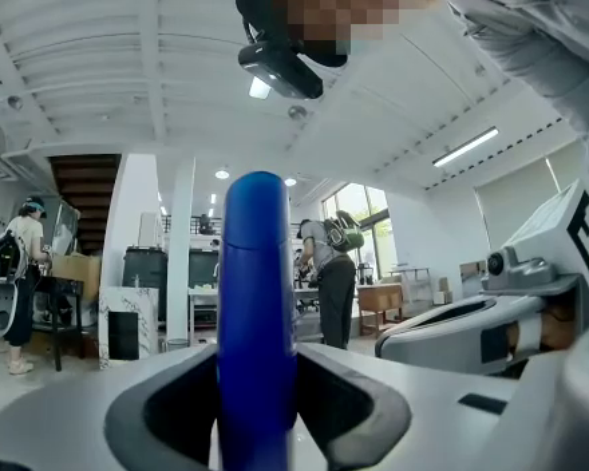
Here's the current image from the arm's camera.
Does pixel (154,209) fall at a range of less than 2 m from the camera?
No.

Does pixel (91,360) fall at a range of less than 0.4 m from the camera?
No.

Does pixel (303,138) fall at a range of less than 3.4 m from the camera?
Yes.

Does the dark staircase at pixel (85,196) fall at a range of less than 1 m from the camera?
No.

